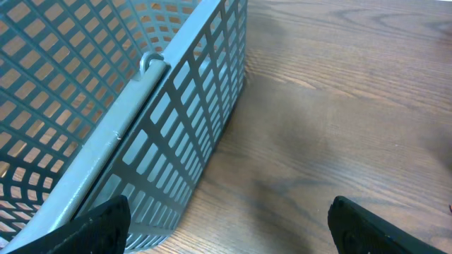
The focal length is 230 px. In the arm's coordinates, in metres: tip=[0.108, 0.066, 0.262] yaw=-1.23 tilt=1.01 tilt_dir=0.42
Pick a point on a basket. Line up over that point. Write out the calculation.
Basket: at (123, 68)
Going straight down, the gripper lands at: (248, 249)
Error right in the picture: about -0.232 m
Error up in the picture: about 0.309 m
Picture right, in the arm's axes = (cos(yaw), sin(yaw)) = (cos(-1.23), sin(-1.23)) = (0.334, -0.942)
Picture up, in the arm's axes = (-sin(yaw), cos(yaw)) = (0.942, 0.334)
Move = error right * picture right + error up * picture up = -0.232 * (0.334, -0.942) + 0.309 * (0.942, 0.334) = (0.214, 0.322) m
Goal = tip + move = (0.108, 0.066) + (0.214, 0.322) = (0.322, 0.388) m
Distance to move = sqrt(0.214^2 + 0.322^2) = 0.387 m
Lined up before moving (within 0.02 m)? 0.387 >= 0.02, so no
